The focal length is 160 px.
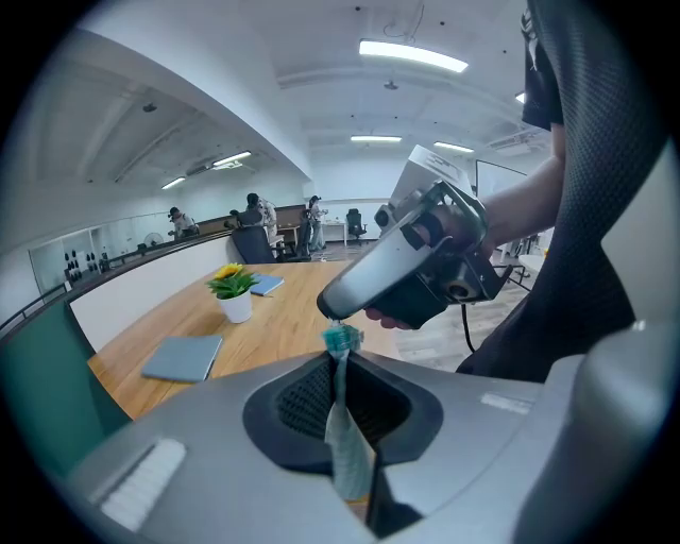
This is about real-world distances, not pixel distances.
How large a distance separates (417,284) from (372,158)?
5207mm

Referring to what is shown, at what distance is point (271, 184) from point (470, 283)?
5327 mm

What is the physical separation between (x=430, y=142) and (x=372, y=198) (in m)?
2.404

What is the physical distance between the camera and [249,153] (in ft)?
10.207

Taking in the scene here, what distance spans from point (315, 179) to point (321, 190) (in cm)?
39.6

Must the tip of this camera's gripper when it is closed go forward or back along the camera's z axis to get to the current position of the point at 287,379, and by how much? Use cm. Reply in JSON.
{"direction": "back", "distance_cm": 4.6}

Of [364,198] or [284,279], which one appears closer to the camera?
[284,279]

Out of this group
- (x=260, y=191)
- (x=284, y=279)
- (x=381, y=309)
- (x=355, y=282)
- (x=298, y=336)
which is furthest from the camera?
(x=260, y=191)

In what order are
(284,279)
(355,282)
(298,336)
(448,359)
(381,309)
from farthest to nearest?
1. (448,359)
2. (284,279)
3. (298,336)
4. (381,309)
5. (355,282)

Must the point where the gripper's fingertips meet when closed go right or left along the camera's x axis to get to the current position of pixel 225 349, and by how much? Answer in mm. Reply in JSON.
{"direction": "left", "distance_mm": 306}

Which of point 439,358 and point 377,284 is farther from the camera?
point 439,358

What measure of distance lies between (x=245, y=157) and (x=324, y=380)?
5.365 meters

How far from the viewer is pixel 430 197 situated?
107 mm

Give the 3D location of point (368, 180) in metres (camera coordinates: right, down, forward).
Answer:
(0.830, -2.649, 4.314)

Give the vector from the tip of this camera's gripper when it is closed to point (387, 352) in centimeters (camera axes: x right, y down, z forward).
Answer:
(10.2, 13.8, 23.2)

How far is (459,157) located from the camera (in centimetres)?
373.6

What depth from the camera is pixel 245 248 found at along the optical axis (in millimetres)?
1148

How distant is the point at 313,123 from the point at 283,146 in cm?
159.9

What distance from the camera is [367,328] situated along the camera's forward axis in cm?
42.2

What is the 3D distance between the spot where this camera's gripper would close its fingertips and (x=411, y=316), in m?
0.064

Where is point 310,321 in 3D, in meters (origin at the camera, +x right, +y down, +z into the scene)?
(-0.086, 0.153, 0.460)

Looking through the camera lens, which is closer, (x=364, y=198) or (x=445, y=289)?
(x=445, y=289)

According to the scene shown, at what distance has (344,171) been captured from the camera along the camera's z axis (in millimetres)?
4233

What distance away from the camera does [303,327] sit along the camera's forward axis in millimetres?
435

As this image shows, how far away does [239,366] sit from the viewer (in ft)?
0.983

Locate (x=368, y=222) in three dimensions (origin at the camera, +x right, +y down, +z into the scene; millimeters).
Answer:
(869, -1464, 4779)

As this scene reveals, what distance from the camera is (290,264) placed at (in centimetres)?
99.2
